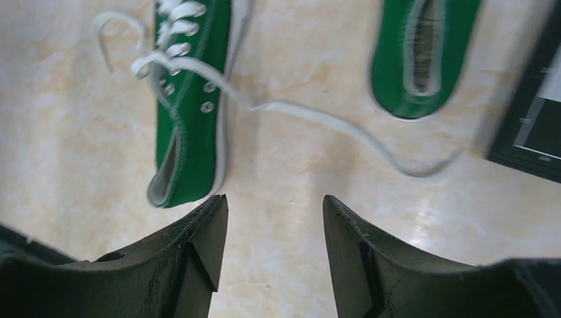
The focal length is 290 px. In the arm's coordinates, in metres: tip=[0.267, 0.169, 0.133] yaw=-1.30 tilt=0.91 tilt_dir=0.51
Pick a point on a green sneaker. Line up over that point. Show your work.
Green sneaker: at (201, 24)
Spot straight below the gripper: (313, 183)
Gap right in the image ~ -0.084 m
Gap up in the image ~ 0.132 m
Image right, in the arm's axes = (cos(yaw), sin(yaw)) = (cos(-1.30), sin(-1.30)) = (0.267, -0.964)
Image up, in the arm's axes = (-sin(yaw), cos(yaw)) = (0.964, 0.267)
Move = gap right * image right + gap up * image up = -0.084 * (0.267, -0.964) + 0.132 * (0.964, 0.267) = (0.105, 0.116) m
New position = tip + move = (0.267, 0.169) + (0.105, 0.116) = (0.372, 0.285) m
Distance to move = sqrt(0.105**2 + 0.116**2) = 0.156 m
Lined up to begin with (within 0.02 m)? 0.156 >= 0.02, so no
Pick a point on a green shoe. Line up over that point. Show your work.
Green shoe: at (427, 26)
Spot straight below the gripper: (313, 183)
Gap right in the image ~ 0.085 m
Gap up in the image ~ 0.106 m
Image right, in the arm's axes = (cos(yaw), sin(yaw)) = (cos(-1.30), sin(-1.30)) = (0.267, -0.964)
Image up, in the arm's axes = (-sin(yaw), cos(yaw)) = (0.964, 0.267)
Move = gap right * image right + gap up * image up = 0.085 * (0.267, -0.964) + 0.106 * (0.964, 0.267) = (0.125, -0.054) m
New position = tip + move = (0.267, 0.169) + (0.125, -0.054) = (0.392, 0.115) m
Distance to move = sqrt(0.125**2 + (-0.054)**2) = 0.136 m
Lined up to begin with (within 0.02 m)? 0.136 >= 0.02, so no
